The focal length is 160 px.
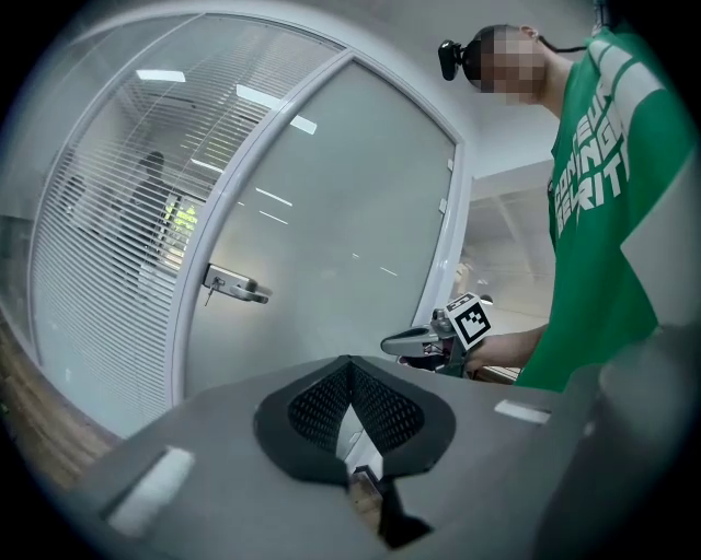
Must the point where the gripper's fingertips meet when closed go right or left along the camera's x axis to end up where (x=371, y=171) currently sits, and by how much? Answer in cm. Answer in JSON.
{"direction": "right", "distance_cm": 7.2}

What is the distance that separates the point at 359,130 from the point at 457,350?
812 mm

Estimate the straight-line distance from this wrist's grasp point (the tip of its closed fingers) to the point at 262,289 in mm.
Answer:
480

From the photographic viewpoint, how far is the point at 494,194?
86.5 cm

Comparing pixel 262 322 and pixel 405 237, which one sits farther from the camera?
pixel 405 237

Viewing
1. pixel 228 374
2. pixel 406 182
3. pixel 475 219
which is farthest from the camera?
pixel 475 219

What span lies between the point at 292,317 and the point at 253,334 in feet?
0.476

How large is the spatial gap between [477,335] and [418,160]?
83.7 centimetres

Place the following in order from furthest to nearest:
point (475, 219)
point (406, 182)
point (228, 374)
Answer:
point (475, 219) → point (406, 182) → point (228, 374)

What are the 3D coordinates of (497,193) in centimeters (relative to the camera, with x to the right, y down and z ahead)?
(99.5, -57.6, 83.8)

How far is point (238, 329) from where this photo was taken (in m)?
0.466

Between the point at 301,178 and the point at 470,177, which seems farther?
the point at 470,177

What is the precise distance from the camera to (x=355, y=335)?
637 millimetres

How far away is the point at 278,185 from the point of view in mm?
472

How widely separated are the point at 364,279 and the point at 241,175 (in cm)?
54.2

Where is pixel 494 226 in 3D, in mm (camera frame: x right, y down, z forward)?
(2874, -1014, 2655)

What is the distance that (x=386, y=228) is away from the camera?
0.646 m

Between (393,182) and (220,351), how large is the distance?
3.045ft

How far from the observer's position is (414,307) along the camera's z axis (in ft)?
2.422

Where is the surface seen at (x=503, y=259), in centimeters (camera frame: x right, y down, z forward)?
(392.1, -45.0, 339.9)

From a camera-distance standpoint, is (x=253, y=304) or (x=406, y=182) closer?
(x=253, y=304)

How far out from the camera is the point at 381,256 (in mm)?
649

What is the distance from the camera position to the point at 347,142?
54.2 cm

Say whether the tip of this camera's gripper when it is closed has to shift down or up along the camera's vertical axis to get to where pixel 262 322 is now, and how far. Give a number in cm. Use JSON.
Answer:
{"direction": "down", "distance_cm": 9.6}

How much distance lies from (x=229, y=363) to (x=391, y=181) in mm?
943

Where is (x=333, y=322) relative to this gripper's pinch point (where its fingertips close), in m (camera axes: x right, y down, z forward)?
(-0.076, 0.113, 0.485)

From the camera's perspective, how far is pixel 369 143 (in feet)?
1.898
